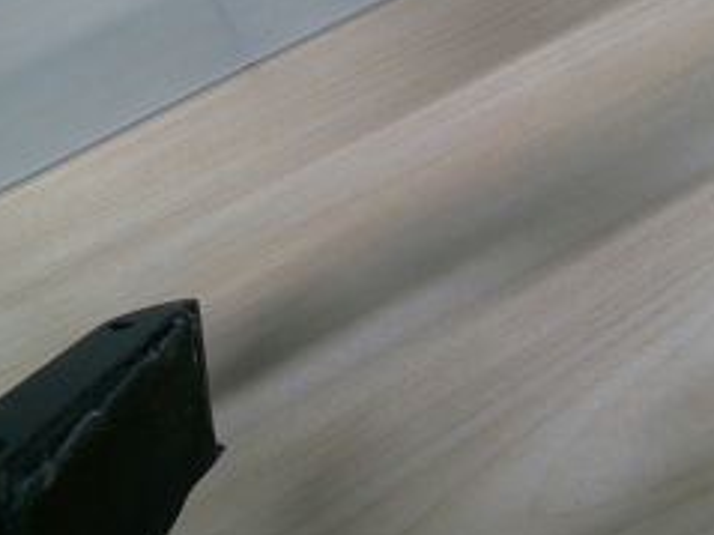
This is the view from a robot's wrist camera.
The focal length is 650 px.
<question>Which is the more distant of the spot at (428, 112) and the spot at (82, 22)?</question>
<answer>The spot at (82, 22)</answer>
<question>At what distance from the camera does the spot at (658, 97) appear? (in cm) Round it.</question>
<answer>Approximately 13 centimetres</answer>
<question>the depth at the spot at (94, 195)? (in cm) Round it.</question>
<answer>Approximately 14 centimetres</answer>
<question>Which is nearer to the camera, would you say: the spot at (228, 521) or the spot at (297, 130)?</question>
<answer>The spot at (228, 521)</answer>
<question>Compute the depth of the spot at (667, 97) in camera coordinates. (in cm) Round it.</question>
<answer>Approximately 13 centimetres</answer>
